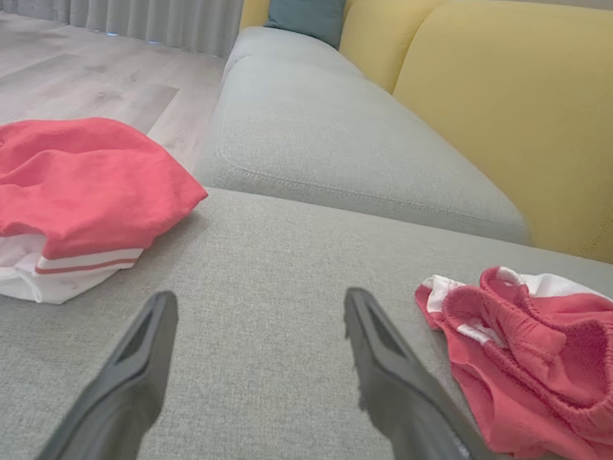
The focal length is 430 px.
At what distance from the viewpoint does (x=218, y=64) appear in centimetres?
314.0

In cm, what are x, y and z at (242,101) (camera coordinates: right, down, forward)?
(-13.8, -27.3, 91.3)

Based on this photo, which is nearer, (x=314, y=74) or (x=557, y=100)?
(x=557, y=100)

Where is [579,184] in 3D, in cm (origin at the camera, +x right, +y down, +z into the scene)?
(43.5, -7.1, 72.6)

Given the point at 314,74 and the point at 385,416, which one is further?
the point at 314,74

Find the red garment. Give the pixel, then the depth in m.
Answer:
(50, 182), 0.272 m

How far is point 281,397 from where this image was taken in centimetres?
22.6

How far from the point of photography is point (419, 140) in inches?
35.94

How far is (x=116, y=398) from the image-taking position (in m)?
0.068

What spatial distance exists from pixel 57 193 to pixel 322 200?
43.8 cm

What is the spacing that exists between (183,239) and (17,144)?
154mm

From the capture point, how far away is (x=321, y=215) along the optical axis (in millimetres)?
466

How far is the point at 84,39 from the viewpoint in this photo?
291.7 centimetres

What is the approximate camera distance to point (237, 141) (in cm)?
69.2

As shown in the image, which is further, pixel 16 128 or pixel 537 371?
pixel 16 128

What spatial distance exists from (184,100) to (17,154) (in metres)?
1.922

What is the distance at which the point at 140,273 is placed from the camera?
11.25 inches

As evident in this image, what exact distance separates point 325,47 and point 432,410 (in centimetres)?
240.0
